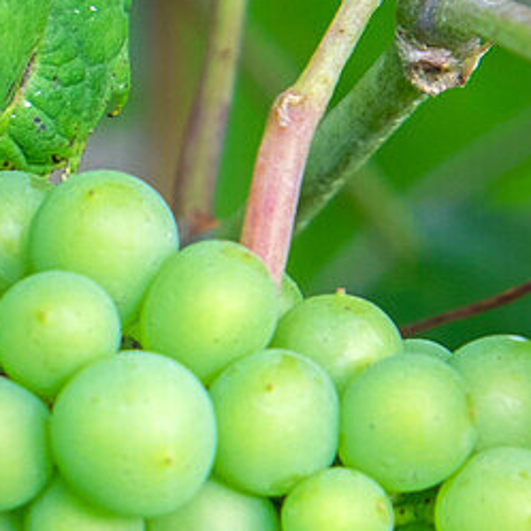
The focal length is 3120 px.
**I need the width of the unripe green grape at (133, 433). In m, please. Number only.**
0.012

